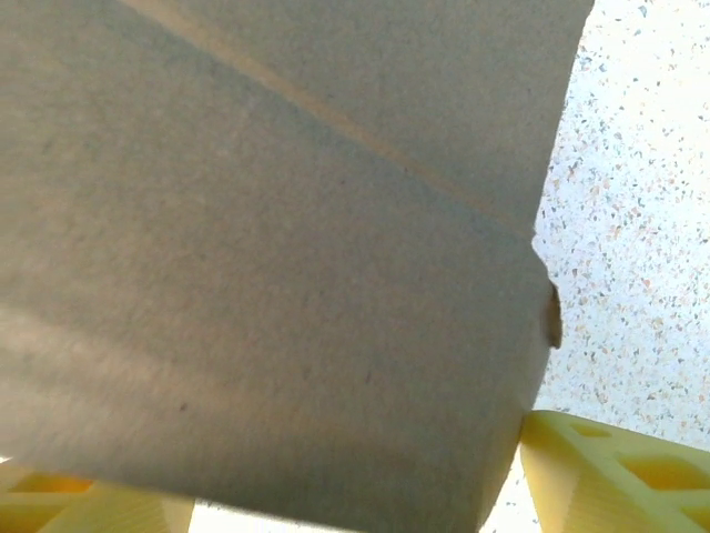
### Guess how far the point at column 625, row 49 is from the lens.
7.4in

### Guess how far the point at column 612, row 232 is from the lens.
7.5in

### Guess how far the point at column 124, row 513 is from the lens.
2.5in

### Guess how far the point at column 399, row 491 is from the lens.
2.4in

### Guess how far the point at column 544, row 418 is from the lens.
3.3in

### Guess how far the point at column 661, row 281 is from the lens.
8.1in

